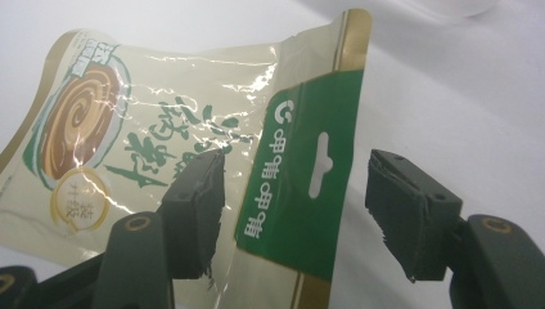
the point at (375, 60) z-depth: 14.7 centimeters
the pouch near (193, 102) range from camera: 13.8 centimeters
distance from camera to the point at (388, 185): 8.1 centimeters
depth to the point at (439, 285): 10.8 centimeters
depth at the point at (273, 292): 9.7 centimeters
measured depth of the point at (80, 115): 13.4 centimeters
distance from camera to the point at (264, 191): 12.0 centimeters
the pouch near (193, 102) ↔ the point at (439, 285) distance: 13.2 centimeters
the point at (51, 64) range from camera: 15.3 centimeters
